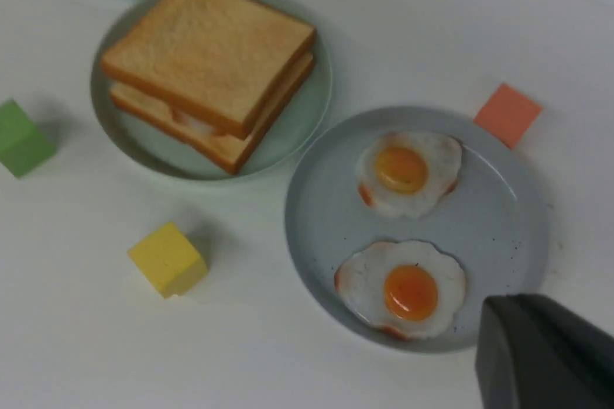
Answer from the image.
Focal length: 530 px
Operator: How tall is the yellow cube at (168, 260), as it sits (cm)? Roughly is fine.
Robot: Its top is 4 centimetres up.
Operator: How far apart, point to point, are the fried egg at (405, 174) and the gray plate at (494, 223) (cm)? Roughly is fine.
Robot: Just about 8 centimetres.
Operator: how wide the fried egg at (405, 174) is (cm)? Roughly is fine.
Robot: Close to 8 centimetres.
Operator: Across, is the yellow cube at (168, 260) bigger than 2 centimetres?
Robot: Yes.
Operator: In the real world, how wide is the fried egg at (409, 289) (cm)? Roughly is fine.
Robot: About 8 centimetres.
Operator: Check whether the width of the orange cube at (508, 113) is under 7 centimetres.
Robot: Yes.
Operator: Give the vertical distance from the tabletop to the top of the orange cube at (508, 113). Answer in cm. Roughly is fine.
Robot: Its top is 4 centimetres up.
